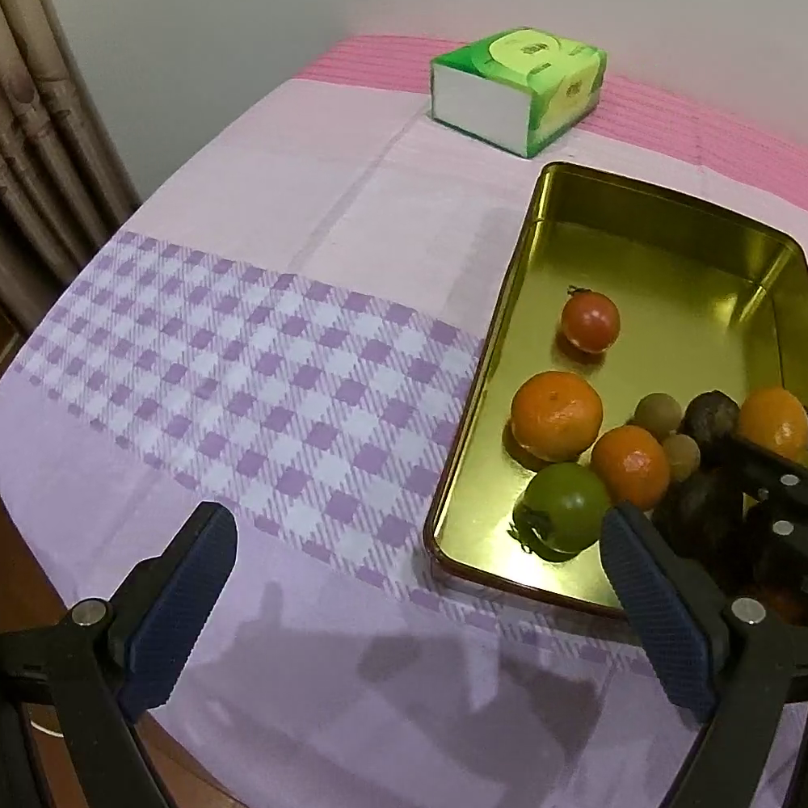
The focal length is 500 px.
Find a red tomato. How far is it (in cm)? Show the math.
Location: (589, 319)
Edges: (581, 351), (600, 293)
Apparent size = sqrt((600 - 581)**2 + (351 - 293)**2) = 61 px
True size ~ 3.1 cm
Depth = focal length * true size / apparent size = 500 * 3.1 / 61 = 25.4 cm
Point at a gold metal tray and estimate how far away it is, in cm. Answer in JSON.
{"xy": [714, 297], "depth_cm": 26.9}
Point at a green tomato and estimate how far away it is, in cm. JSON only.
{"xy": [562, 508], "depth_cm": 17.9}
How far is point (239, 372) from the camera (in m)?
0.254
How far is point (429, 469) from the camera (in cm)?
22.3
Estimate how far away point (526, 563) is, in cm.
19.6
